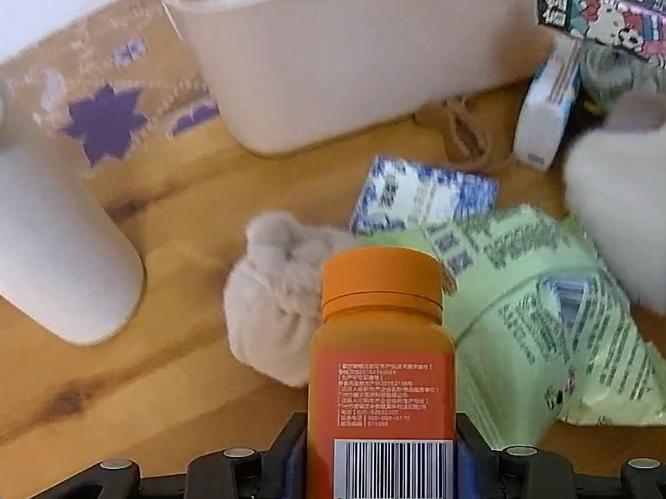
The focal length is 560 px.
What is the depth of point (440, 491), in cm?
11.9
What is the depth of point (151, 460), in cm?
21.7
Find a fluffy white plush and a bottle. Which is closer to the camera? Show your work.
Fluffy white plush: pixel (636, 188), depth ≈ 20.4 cm
Bottle: pixel (380, 396), depth ≈ 12.3 cm
Comparison: 12.3 < 20.4
Closer: bottle
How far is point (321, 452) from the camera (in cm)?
12.0
